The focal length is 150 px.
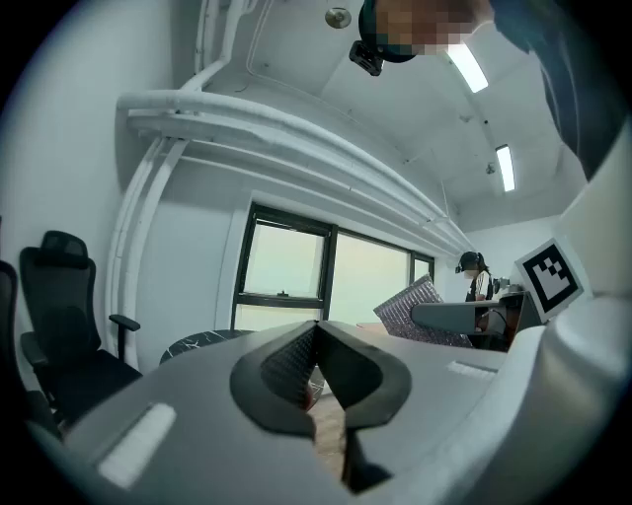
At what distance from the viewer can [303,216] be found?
156.2cm

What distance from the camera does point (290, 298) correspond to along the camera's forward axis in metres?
1.420

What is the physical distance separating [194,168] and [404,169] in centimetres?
256.0

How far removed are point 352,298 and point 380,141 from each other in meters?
2.216

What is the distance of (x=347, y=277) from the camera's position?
1.764 m

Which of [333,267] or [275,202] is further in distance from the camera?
[333,267]

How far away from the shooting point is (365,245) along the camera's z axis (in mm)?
1959

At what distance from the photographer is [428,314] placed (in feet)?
0.463

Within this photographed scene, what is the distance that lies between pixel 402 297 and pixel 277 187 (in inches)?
48.59

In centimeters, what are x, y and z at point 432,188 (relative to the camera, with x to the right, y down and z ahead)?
(217.9, -112.2, 224.9)

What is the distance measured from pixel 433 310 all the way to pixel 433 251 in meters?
2.895

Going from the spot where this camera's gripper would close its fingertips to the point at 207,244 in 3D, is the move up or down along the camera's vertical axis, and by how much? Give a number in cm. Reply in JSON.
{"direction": "up", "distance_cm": 8.7}

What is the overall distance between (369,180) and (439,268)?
2815mm

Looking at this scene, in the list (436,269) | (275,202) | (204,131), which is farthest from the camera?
(436,269)

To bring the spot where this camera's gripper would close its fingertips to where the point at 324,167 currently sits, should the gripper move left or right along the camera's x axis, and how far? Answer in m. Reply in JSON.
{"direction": "right", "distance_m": 0.062}

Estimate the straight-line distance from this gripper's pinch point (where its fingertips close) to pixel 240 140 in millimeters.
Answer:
1117

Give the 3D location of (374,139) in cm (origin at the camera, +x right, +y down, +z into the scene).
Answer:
(81.7, -150.3, 169.2)

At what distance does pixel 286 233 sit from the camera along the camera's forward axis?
4.994ft

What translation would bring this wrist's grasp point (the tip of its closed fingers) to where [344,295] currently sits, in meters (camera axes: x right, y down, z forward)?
(0.339, 0.505, 1.607)

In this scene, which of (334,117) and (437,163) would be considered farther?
(437,163)

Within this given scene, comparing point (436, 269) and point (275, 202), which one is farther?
point (436, 269)

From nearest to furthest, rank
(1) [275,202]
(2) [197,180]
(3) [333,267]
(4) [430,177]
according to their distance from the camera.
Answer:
(2) [197,180], (1) [275,202], (3) [333,267], (4) [430,177]

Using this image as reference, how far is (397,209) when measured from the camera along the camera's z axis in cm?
150.1

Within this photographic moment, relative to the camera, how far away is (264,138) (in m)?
0.817

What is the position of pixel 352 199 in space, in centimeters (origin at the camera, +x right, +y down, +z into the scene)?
(39.0, -52.1, 150.5)

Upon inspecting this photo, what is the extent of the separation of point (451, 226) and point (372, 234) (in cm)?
120.1

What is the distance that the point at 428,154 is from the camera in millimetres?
1773
